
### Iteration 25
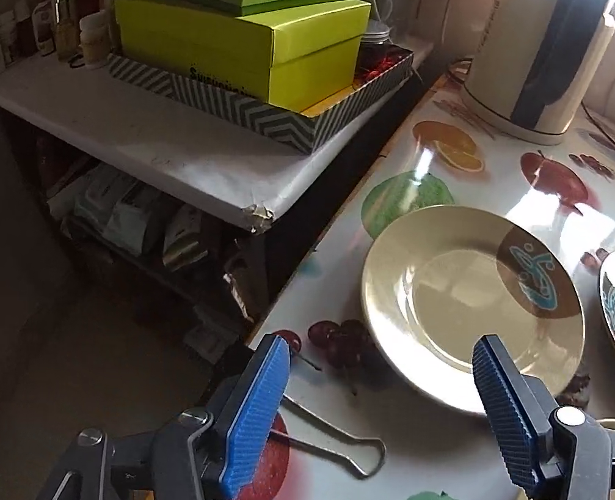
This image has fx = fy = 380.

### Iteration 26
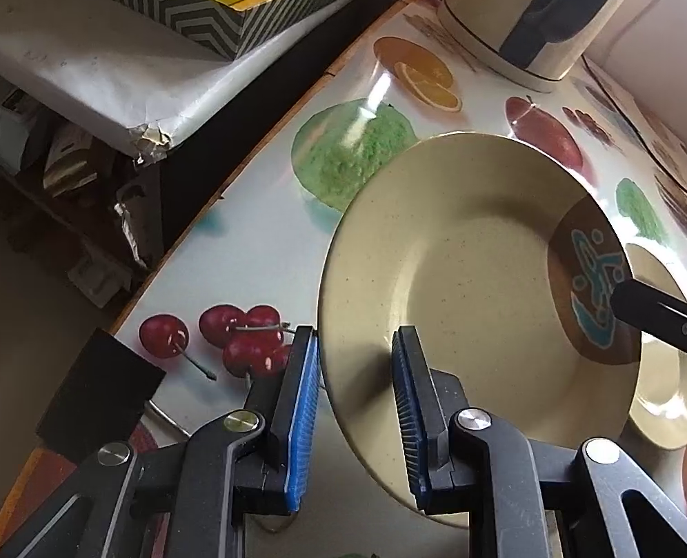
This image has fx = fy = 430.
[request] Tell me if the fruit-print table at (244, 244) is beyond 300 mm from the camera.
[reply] No
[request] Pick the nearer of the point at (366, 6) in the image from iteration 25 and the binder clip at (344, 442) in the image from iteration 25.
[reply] The binder clip at (344, 442) in the image from iteration 25
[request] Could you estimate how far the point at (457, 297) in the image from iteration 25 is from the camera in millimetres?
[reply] Around 216 mm
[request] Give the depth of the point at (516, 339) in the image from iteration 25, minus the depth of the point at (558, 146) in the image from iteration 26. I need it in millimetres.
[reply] -107 mm
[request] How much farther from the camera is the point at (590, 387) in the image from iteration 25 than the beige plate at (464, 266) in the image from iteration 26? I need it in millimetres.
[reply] 29 mm
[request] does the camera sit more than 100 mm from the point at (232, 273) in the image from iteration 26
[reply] Yes
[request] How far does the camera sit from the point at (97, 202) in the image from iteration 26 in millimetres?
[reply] Around 428 mm
